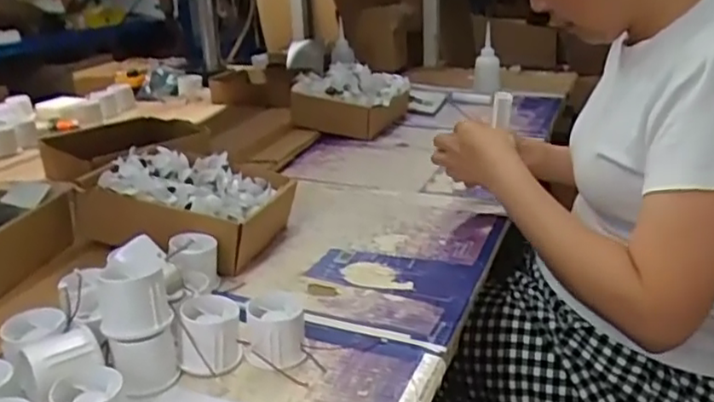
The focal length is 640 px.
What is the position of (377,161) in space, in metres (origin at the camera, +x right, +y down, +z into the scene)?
(0.034, -0.068, 1.098)

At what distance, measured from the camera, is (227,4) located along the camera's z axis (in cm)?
159.9

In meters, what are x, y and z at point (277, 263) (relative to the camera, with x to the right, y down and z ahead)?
(-0.094, 0.074, 0.761)

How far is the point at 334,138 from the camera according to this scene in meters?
1.244

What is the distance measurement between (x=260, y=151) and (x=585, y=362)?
80.6cm

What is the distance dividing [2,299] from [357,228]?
16.34 inches

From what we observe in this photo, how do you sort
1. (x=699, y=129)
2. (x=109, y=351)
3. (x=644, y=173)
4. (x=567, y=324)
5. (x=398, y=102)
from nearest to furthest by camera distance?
(x=109, y=351) < (x=699, y=129) < (x=644, y=173) < (x=567, y=324) < (x=398, y=102)

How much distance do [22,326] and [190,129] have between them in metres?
0.549

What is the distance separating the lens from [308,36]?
80.41 inches

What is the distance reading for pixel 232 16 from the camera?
164.6 cm

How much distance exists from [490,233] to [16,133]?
88.7 cm

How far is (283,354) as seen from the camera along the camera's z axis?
1.850 ft

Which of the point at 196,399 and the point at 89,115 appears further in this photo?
the point at 89,115

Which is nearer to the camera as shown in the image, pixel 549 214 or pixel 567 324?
pixel 549 214

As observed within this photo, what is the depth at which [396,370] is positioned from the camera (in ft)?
1.841

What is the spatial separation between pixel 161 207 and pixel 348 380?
307 mm

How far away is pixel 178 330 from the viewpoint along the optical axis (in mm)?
564

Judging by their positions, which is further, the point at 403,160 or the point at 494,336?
the point at 403,160

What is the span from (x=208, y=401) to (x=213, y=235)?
221 millimetres

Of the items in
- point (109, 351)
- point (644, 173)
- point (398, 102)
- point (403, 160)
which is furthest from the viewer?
point (398, 102)

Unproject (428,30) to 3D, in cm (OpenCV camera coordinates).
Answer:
(22.3, -53.0, 199.9)

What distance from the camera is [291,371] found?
1.851ft

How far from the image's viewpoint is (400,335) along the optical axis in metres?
0.614
